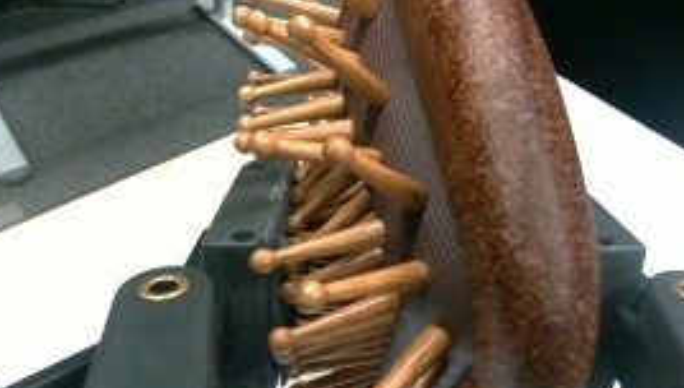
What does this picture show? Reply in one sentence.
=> A brown hairbrush with wooden, ball-tipped bristles is seen close up between dark gripper parts, with a white surface and grey floor behind it.
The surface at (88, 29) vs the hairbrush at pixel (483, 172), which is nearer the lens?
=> The hairbrush at pixel (483, 172).
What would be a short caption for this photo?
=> Close-up of a wooden-bristled hairbrush
